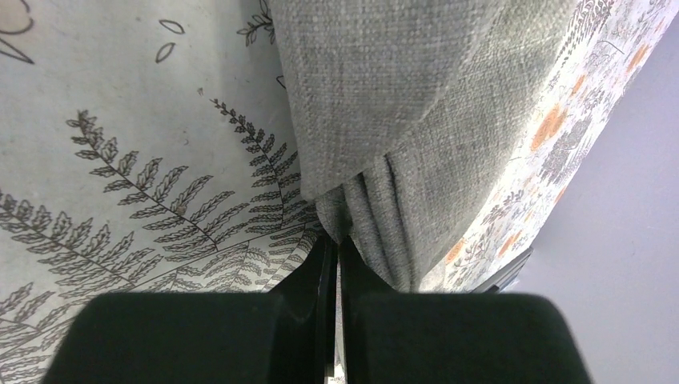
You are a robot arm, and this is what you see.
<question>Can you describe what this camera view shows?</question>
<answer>A piece of grey woven cloth lies folded and bunched on a pale surface printed with dark fern-like leaves. Some orange patches show in the pattern towards the right, with a plain pale area beyond. Two dark gripper fingers reach in from the bottom of the view.</answer>
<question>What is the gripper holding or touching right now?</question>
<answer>Its fingertips are at the bunched edge of the grey cloth and appear to be pinching it.</answer>
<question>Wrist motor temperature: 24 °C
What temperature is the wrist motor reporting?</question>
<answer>The wrist motor is reporting 24 °C.</answer>
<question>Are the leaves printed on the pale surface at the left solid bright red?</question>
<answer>No, the leaves there are drawn in dark lines, not solid bright red.</answer>
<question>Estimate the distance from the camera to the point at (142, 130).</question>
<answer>3.0 inches</answer>
